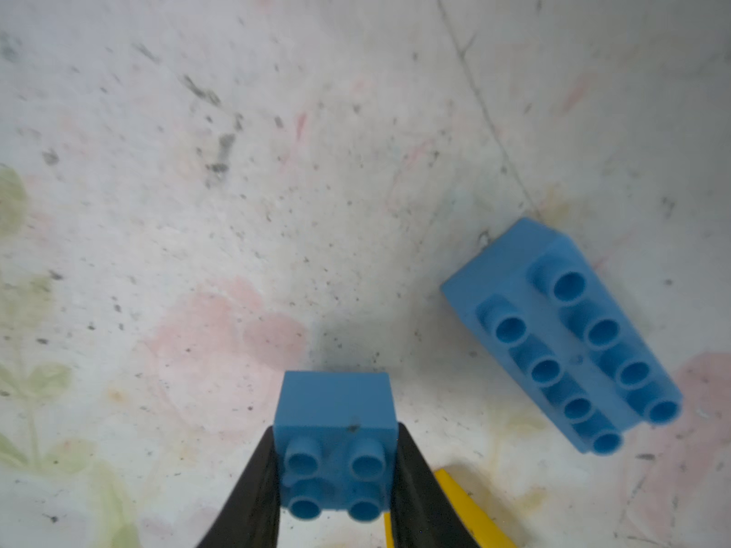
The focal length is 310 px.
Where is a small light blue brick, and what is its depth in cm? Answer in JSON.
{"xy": [527, 295], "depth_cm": 8.2}
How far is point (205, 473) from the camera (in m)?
0.14
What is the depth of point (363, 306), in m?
0.10
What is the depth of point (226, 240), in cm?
9.9
